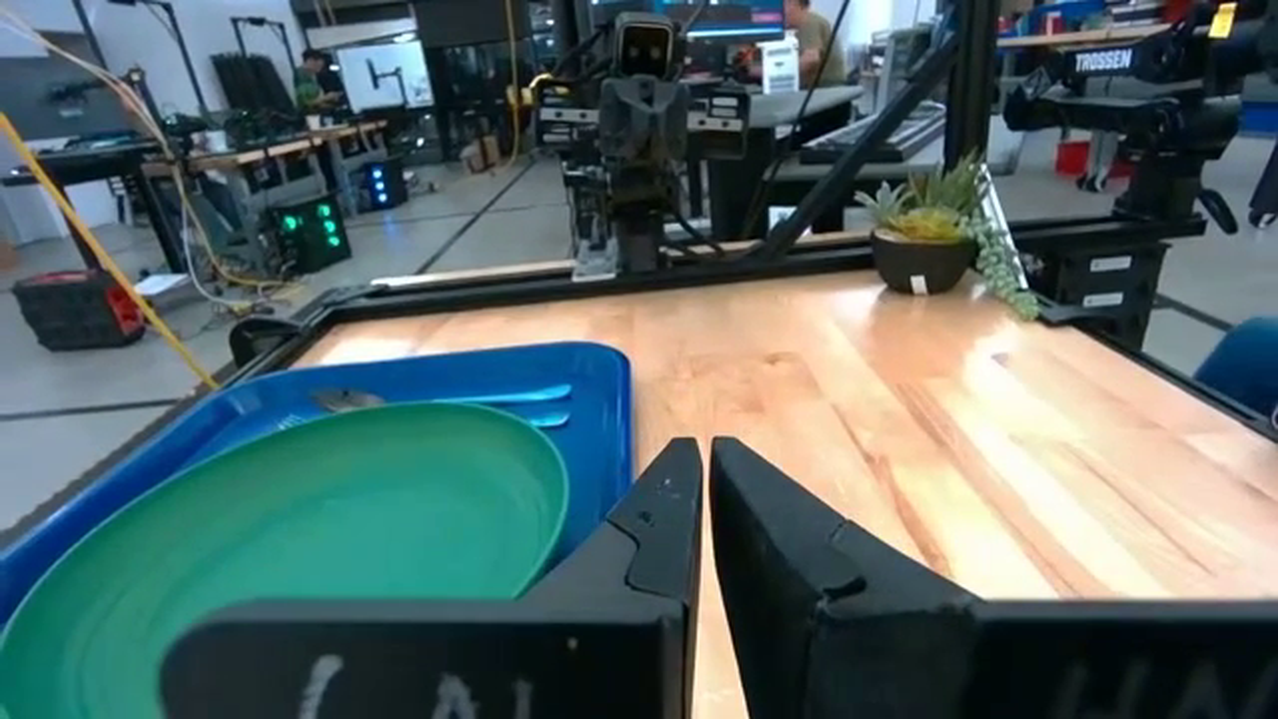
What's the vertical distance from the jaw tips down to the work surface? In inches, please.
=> ~6.6 inches
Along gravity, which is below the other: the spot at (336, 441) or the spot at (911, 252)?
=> the spot at (336, 441)
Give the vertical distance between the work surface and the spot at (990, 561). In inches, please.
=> ~0.0 inches
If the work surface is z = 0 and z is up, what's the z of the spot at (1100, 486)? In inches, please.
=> ~0.0 inches
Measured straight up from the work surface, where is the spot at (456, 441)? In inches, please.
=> ~0.8 inches
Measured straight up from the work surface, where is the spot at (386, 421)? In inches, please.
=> ~1.2 inches
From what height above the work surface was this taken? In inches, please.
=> ~9.1 inches
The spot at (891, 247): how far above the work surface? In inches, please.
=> ~2.0 inches
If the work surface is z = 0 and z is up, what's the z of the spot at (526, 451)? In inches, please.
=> ~1.1 inches
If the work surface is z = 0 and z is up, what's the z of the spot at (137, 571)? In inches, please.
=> ~0.7 inches
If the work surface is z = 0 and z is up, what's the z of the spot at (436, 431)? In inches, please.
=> ~1.0 inches
